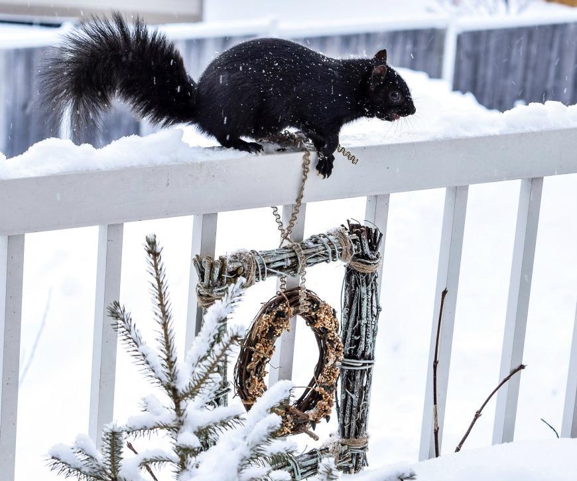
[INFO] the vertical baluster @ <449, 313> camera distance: 143 centimeters.
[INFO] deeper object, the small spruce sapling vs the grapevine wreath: The grapevine wreath.
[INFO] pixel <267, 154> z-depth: 127 centimeters.
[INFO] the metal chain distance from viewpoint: 129 centimeters.
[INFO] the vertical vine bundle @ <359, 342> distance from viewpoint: 135 centimeters.
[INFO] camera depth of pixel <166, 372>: 101 centimeters.
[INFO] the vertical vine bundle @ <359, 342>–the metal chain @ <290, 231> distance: 16 centimeters.
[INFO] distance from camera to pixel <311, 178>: 129 centimeters.
